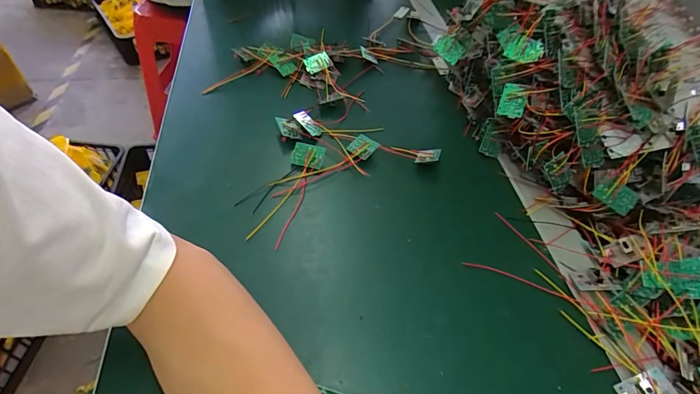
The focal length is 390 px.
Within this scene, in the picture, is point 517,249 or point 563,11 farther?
point 563,11

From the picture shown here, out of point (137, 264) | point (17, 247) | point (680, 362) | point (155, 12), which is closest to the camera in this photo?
point (17, 247)

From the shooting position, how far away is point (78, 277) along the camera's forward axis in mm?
221

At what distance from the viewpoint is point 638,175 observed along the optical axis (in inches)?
16.10

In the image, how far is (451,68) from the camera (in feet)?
1.83

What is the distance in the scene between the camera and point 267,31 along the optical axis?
2.250ft

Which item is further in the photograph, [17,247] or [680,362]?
[680,362]

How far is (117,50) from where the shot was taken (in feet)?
6.59

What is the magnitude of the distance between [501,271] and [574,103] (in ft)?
0.61

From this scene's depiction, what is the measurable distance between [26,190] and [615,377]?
41.9 cm

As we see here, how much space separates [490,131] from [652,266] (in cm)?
21.0

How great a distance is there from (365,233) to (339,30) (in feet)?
2.18

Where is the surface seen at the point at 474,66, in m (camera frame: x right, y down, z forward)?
(0.171, -0.179, 0.533)

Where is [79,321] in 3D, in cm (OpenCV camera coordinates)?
(-16.7, 7.7, 24.0)

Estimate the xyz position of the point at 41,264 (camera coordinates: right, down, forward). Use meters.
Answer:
(-0.166, 0.036, 0.209)

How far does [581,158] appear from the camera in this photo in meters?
0.39

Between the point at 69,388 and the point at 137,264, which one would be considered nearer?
the point at 137,264

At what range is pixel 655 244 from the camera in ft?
1.16

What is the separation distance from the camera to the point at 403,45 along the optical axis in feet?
2.06

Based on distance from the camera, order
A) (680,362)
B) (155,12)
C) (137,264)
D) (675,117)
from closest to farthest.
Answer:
(137,264) < (680,362) < (675,117) < (155,12)

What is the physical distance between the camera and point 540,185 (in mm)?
436

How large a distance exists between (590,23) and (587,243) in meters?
0.25

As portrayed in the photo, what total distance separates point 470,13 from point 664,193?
28.8 centimetres
